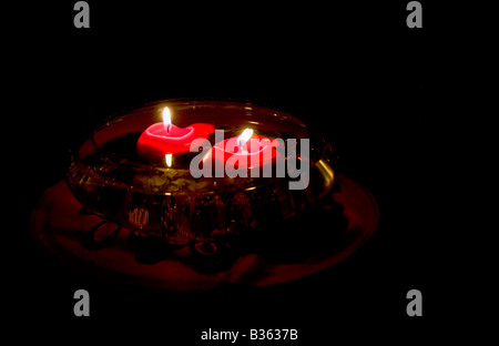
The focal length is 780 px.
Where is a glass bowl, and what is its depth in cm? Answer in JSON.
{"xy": [189, 195], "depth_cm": 50.0}
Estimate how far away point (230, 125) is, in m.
0.613
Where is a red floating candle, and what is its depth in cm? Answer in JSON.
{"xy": [244, 151], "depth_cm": 53.3}
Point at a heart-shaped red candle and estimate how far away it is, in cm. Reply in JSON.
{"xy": [170, 138], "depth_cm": 55.7}
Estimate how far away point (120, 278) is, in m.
0.495
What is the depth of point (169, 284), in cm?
49.1
